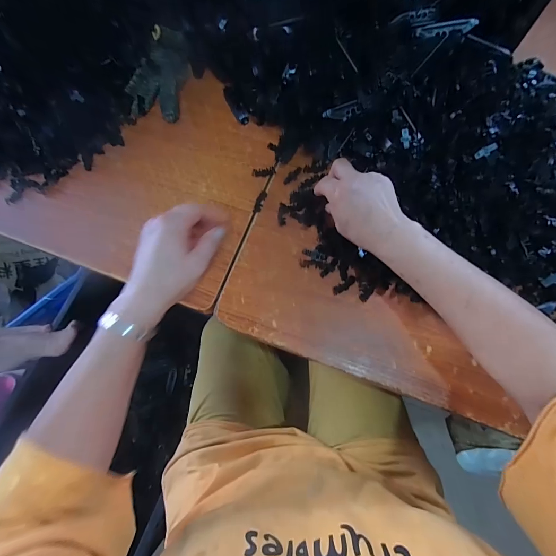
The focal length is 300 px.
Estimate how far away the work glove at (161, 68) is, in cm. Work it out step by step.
Edge pixels: (157, 25), (135, 118)
Real span ≈ 16.2 cm
Span in the image = √((157 - 135)² + (118 - 25)²) = 96 px
Distance from the camera = focal length · real span / span in the image = 300 · 16.2 / 96 = 50.6 cm
